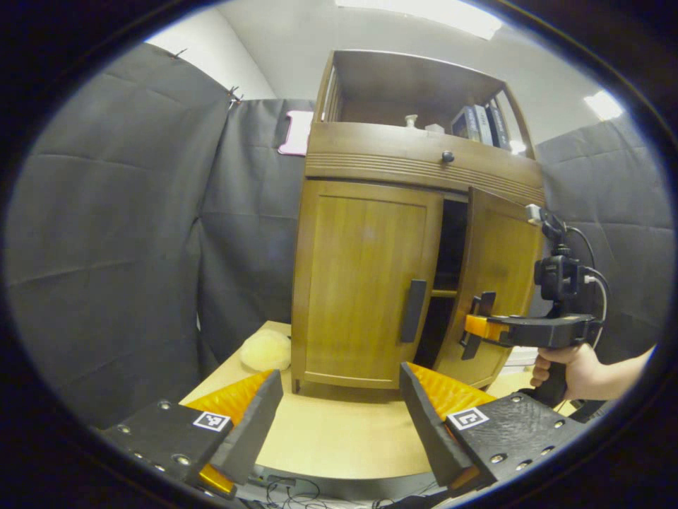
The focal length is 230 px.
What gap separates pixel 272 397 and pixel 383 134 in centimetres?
51.0

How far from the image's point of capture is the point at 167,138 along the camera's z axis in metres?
0.615

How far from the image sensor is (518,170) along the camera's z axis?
14.46 inches

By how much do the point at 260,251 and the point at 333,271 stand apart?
68.2 centimetres

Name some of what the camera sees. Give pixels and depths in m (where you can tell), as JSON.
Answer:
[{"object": "knob", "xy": [448, 156], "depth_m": 0.383}, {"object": "shoe cabinet", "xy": [381, 155], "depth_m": 0.411}, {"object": "counter", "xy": [338, 438]}]

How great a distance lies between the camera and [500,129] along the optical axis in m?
0.417

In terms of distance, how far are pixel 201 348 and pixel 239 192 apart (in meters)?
0.922

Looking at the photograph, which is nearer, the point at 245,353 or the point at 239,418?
the point at 239,418

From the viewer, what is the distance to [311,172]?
1.391ft

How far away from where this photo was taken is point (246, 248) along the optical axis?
1.007 meters

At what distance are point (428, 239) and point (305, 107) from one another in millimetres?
1085

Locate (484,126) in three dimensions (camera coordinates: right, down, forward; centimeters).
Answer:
(42.9, -43.3, 45.9)

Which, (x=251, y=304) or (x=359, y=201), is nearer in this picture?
(x=359, y=201)

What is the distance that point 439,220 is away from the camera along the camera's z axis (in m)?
0.416

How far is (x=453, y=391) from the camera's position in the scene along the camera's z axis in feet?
0.306

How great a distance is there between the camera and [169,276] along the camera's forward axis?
73.6 cm

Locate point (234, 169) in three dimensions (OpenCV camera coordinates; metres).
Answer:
(-0.514, -0.479, 0.958)

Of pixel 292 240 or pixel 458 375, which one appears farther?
pixel 292 240
